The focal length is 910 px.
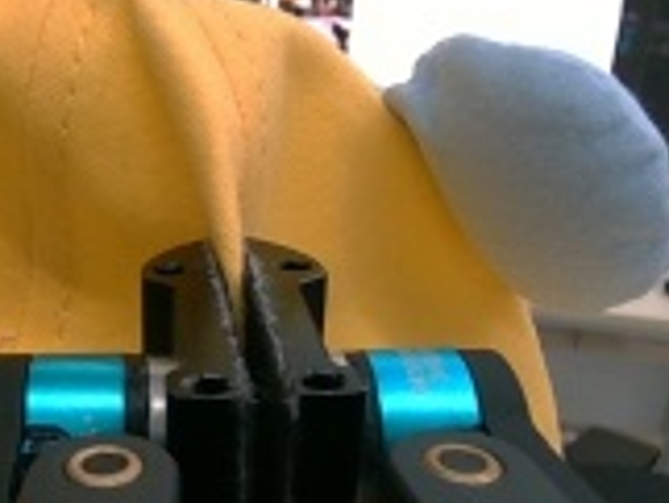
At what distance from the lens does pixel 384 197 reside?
173 millimetres

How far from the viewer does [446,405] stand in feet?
0.285

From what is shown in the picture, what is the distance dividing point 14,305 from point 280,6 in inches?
60.51

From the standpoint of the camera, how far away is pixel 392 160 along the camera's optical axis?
17.4 centimetres

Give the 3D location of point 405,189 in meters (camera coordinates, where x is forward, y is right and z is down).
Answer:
(0.174, 0.012, -0.011)

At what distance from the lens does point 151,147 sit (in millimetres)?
138

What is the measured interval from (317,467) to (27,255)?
8.2 cm

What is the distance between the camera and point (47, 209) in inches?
5.53

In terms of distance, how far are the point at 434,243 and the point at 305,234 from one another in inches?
0.99

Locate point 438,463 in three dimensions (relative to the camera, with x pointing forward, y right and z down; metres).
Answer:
(0.073, 0.008, 0.016)

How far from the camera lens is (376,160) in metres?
0.173

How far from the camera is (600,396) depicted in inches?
70.14

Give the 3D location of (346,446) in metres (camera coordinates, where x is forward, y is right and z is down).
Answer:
(0.081, 0.001, 0.017)

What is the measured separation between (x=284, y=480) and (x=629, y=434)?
72.57 inches

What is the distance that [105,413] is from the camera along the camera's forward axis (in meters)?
0.081

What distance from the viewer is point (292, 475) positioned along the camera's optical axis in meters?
0.081

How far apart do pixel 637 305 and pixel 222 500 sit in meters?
1.366

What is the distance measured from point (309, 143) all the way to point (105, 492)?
0.110 meters
